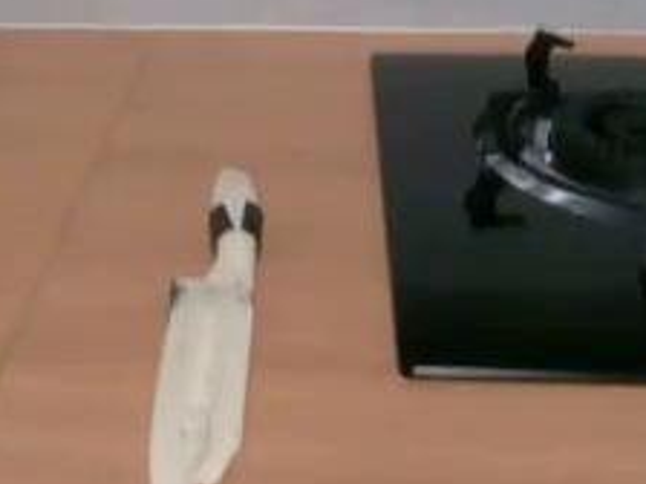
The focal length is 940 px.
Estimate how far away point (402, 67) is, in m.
0.727
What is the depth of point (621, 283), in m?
0.497
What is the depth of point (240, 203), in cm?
53.1
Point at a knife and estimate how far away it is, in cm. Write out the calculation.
Position in the image: (211, 341)
Edge pixels: (166, 337), (252, 348)
Size in pixels = √((252 − 166)² + (348 − 337)²) = 87 px
Actual size ≈ 4.0 cm
Depth = focal length × actual size ÷ size in pixels = 940 × 4.0 ÷ 87 = 43.2 cm
